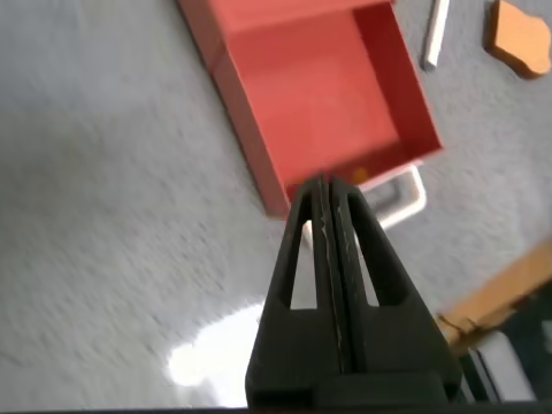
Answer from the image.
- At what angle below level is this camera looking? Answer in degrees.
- 69°
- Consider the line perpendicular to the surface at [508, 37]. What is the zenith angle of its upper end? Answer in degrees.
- 2°
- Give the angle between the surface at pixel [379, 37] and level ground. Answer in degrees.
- 90°
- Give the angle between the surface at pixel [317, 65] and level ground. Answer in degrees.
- 4°
